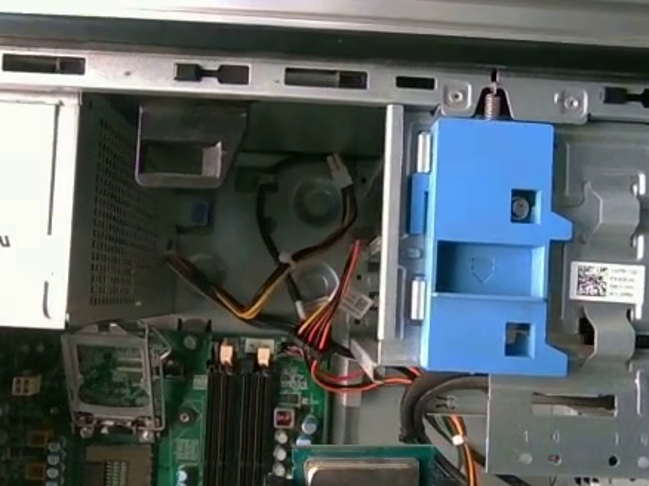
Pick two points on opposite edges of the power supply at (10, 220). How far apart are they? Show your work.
True size ≈ 7.8 cm
Edge pixels: (10, 94), (10, 325)
Size in the image = 325 - 94 = 231 px
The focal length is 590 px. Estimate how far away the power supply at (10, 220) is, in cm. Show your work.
Distance = focal length × true size / size in the image = 590 × 7.8 / 231 = 19.9 cm
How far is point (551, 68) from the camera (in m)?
0.19
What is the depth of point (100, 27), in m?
0.18
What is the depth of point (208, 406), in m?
0.33
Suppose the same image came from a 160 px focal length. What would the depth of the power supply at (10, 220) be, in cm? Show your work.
Distance = focal length × true size / size in the image = 160 × 7.8 / 231 = 5.4 cm
